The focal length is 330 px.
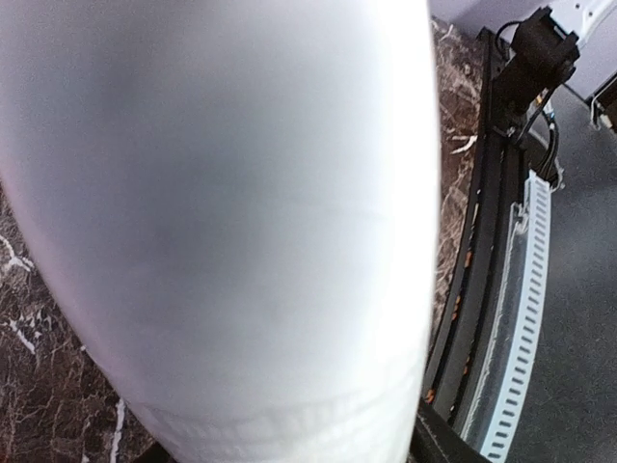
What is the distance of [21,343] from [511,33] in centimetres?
85.0

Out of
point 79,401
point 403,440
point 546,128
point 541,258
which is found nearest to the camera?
point 403,440

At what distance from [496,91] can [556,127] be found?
0.405 ft

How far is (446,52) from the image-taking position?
41.7 cm

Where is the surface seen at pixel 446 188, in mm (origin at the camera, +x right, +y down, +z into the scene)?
(152, -46, 318)

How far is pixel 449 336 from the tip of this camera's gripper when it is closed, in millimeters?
219

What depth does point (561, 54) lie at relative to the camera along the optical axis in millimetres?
263

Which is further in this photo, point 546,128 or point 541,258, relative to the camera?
point 546,128

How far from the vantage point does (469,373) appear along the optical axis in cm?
25.2

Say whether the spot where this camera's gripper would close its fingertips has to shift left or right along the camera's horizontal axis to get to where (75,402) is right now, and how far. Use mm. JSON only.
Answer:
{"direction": "left", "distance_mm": 178}

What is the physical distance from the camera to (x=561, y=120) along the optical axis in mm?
423

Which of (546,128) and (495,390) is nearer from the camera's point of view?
(495,390)

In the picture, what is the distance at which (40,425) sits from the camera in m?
0.178

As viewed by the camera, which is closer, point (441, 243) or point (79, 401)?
point (79, 401)

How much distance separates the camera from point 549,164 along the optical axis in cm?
36.8

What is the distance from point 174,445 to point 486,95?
0.506 metres

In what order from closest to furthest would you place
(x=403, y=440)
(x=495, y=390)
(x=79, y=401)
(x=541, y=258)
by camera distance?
(x=403, y=440) → (x=79, y=401) → (x=495, y=390) → (x=541, y=258)

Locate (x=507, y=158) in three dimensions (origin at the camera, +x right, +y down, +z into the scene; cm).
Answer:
(26.2, -9.4, 35.5)

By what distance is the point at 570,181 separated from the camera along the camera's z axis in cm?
36.8

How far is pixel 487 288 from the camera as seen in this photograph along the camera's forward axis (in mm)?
285

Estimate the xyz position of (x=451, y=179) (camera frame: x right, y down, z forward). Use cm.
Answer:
(16.1, -5.6, 32.3)

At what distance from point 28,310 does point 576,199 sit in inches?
25.69

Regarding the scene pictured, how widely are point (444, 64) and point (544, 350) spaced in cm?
39.4

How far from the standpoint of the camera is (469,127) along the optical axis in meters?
0.360

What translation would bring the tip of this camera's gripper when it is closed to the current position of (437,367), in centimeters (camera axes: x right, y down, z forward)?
(11.5, 6.1, 15.9)

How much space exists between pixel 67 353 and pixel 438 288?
12.60 inches

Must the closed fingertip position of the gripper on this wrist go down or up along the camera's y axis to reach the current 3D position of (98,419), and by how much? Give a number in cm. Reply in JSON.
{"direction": "down", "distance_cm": 8.8}
